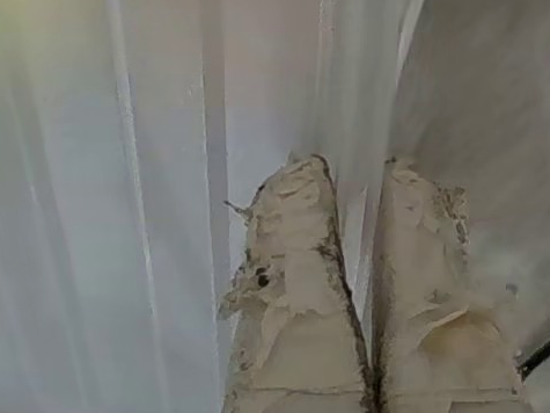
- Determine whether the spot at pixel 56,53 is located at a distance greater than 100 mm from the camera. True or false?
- True
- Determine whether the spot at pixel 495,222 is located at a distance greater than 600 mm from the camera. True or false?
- False
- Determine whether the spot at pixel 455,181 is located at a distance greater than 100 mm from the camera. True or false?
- True
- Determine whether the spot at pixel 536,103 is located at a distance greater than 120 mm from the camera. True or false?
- True
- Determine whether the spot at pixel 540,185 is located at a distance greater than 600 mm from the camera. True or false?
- False
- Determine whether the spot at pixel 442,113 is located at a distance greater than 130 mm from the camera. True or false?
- True
